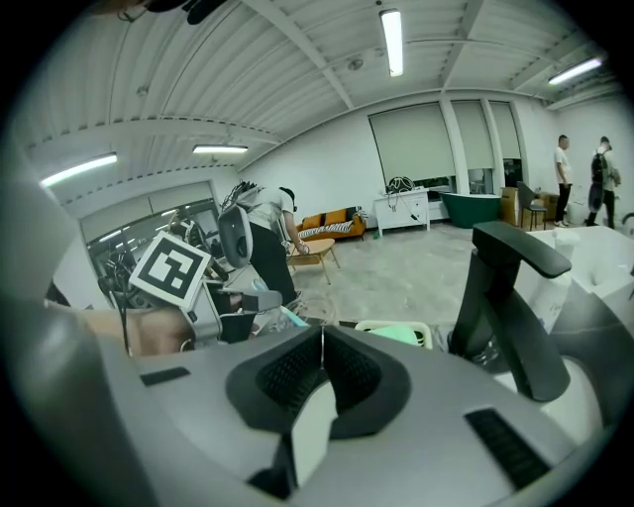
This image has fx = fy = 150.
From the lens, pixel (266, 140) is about 2.82 m away.
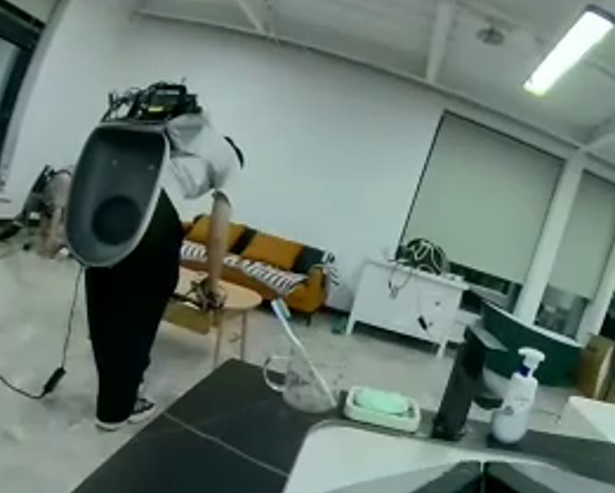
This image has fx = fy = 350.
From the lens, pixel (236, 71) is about 4.22 m away.
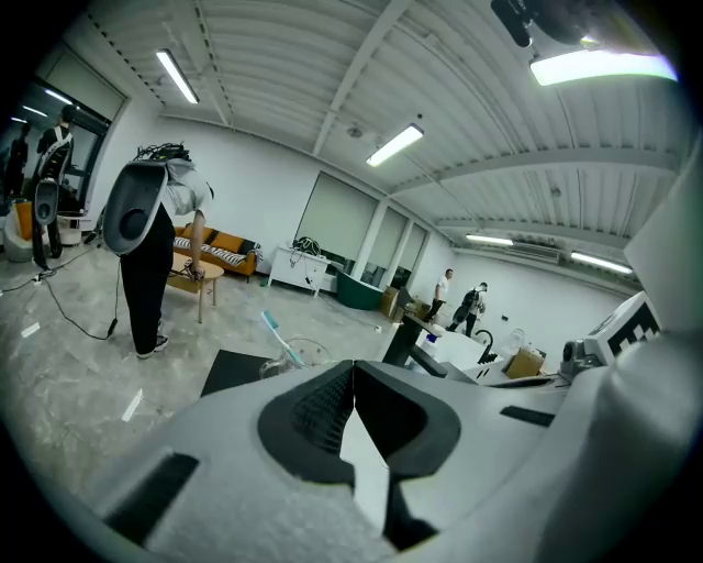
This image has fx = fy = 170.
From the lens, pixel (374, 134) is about 1.81 m away.
